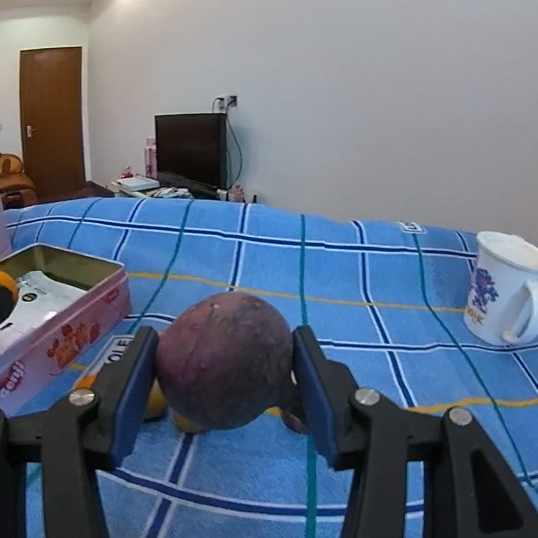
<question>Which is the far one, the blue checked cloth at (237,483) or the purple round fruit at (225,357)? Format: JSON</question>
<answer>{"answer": "blue checked cloth"}</answer>
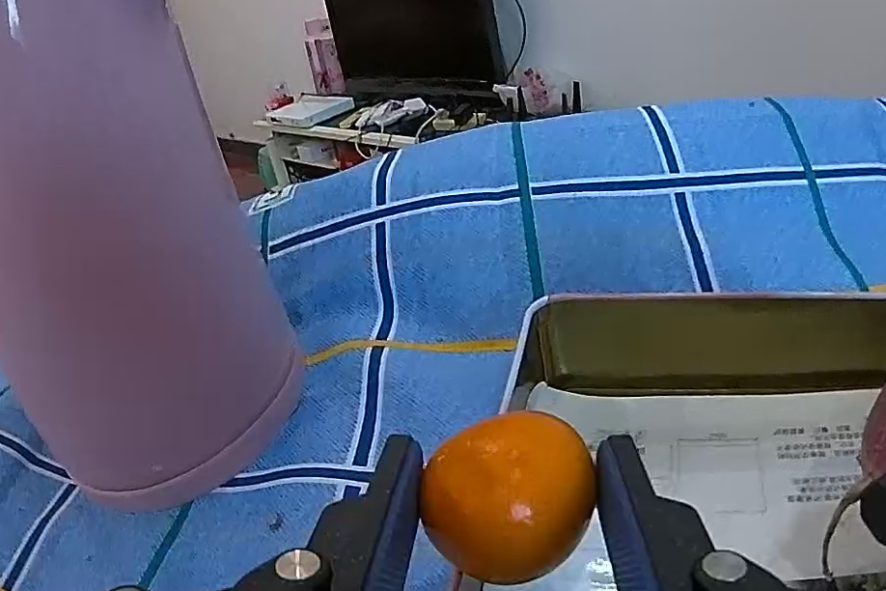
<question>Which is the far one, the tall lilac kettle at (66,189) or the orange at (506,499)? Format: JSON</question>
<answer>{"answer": "tall lilac kettle"}</answer>
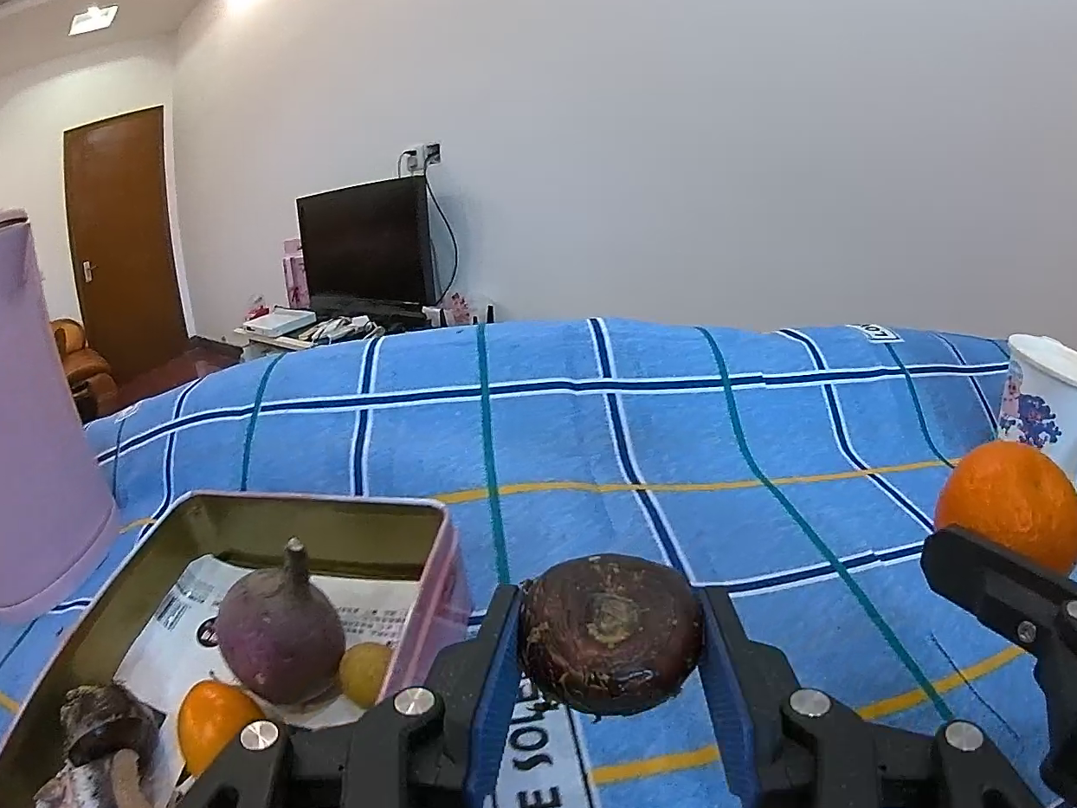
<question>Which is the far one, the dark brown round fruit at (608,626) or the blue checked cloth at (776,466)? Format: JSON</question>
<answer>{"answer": "blue checked cloth"}</answer>
